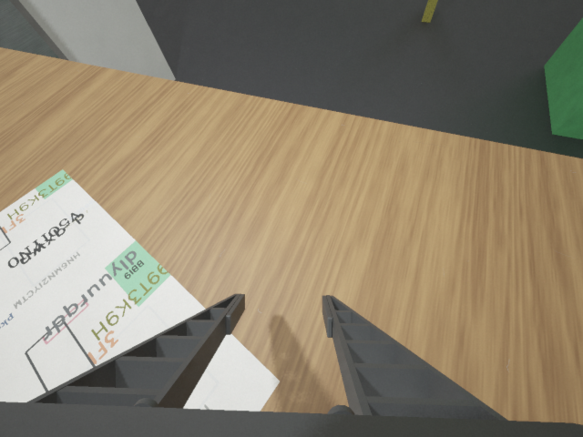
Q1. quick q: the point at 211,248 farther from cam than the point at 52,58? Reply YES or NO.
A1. NO

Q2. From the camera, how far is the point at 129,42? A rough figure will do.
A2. 138 cm

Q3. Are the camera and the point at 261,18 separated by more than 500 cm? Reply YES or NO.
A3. NO

